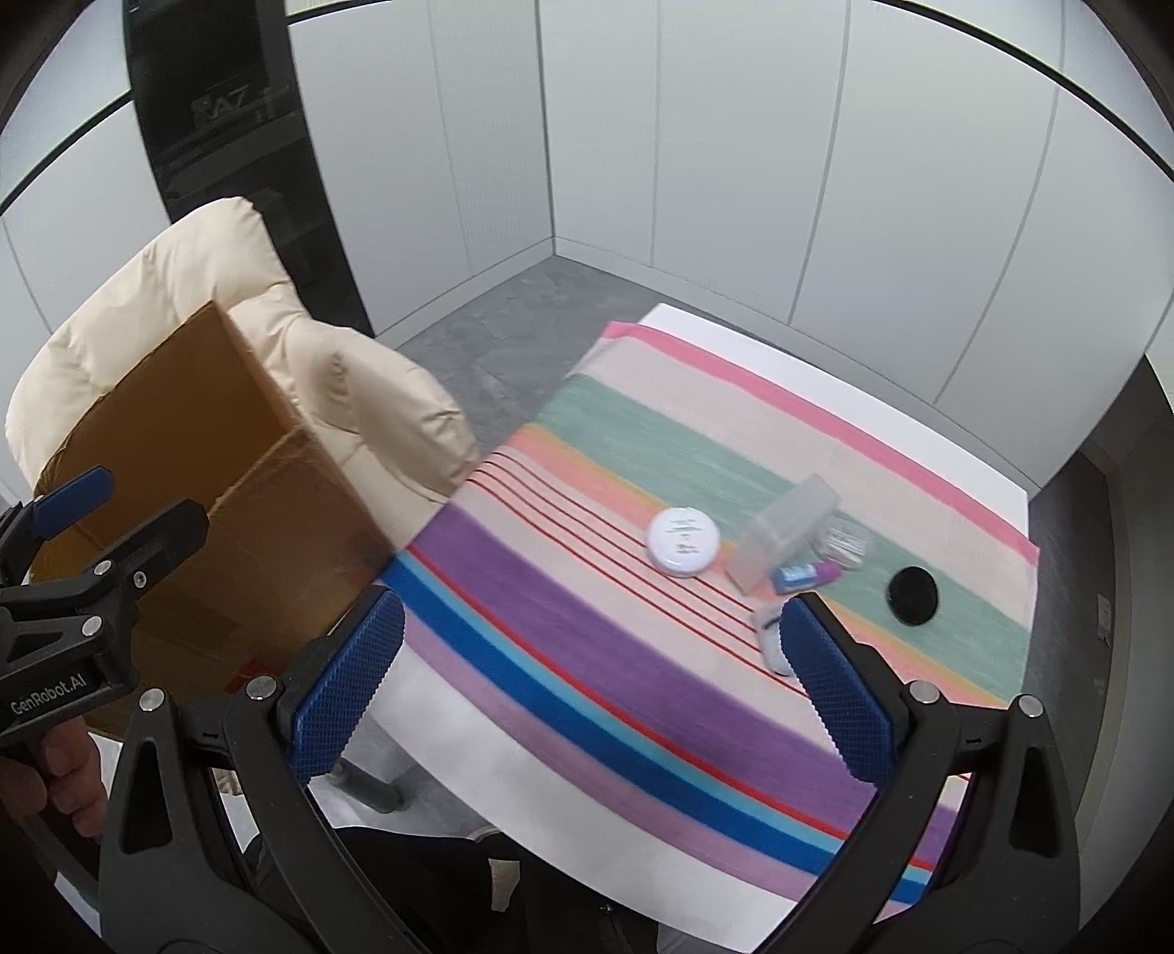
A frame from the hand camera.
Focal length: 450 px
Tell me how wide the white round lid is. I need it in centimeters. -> 5.7
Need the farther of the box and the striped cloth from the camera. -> striped cloth
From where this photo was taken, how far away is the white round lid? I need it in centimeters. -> 33.5
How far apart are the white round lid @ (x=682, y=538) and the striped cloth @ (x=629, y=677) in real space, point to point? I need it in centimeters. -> 11.2
